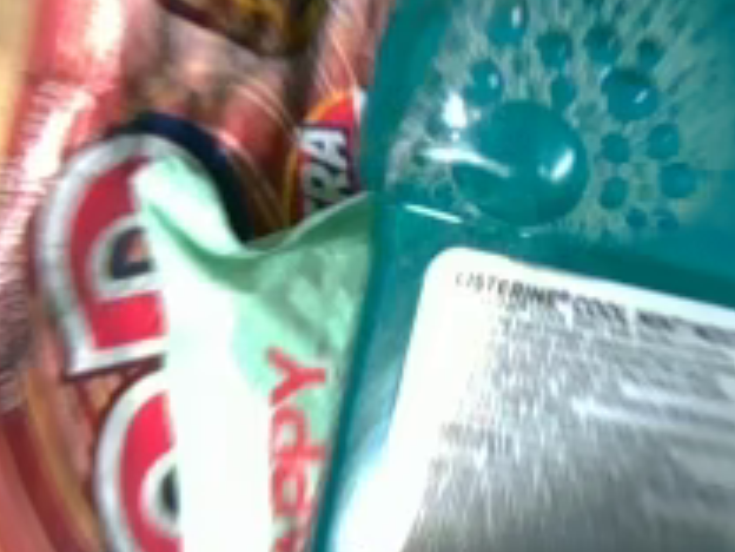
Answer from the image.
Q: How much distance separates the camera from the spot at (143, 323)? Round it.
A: Roughly 0.14 meters.
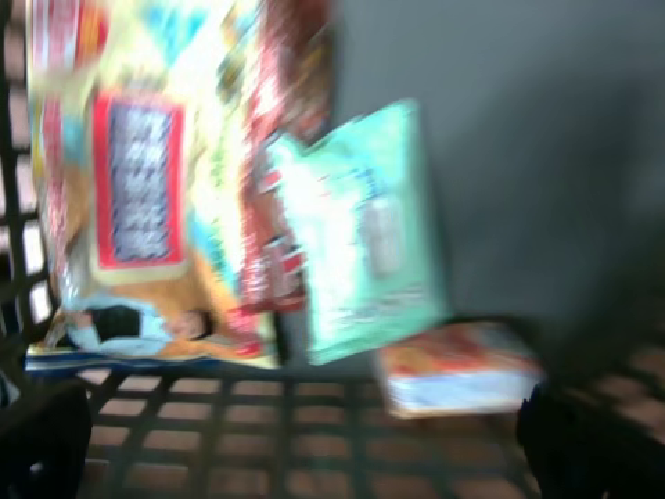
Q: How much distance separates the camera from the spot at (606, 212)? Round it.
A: Roughly 0.27 meters.
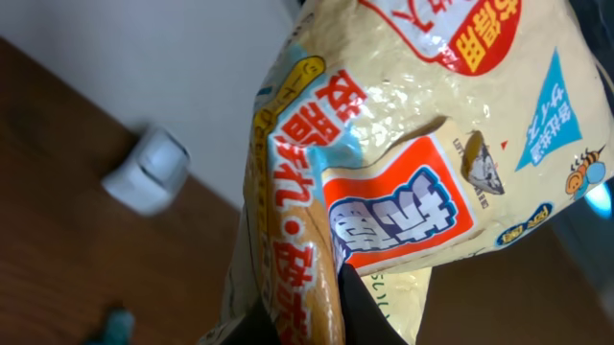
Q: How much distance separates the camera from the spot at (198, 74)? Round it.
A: Roughly 0.50 meters.
